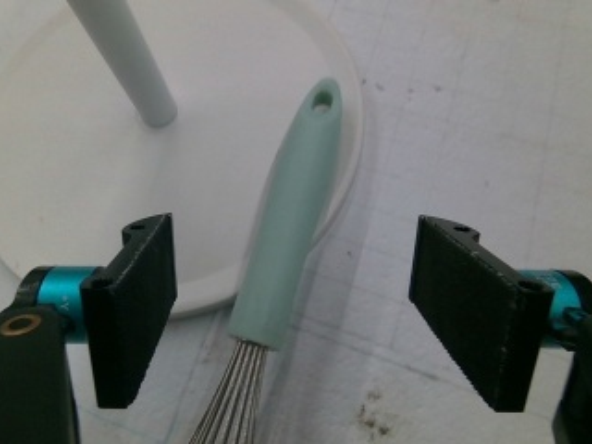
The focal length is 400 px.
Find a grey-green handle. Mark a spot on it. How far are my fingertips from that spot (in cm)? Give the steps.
Where the fingertips would meet: at (289, 248), depth ≈ 11.4 cm
Grey-green handle: at (306, 161), depth ≈ 17.2 cm
Forward = object depth − fingertip depth = 17.2 − 11.4 = 5.8 cm
Right of the fingertips ≈ 1.2 cm
Down from the fingertips ≈ -3.3 cm
Straight-line distance = √(forward² + right² + down²) = √(5.8² + 1.2² + (-3.3)²) = 6.8 cm
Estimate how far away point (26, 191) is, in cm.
20.2
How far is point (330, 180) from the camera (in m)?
0.178
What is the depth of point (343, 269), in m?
0.187
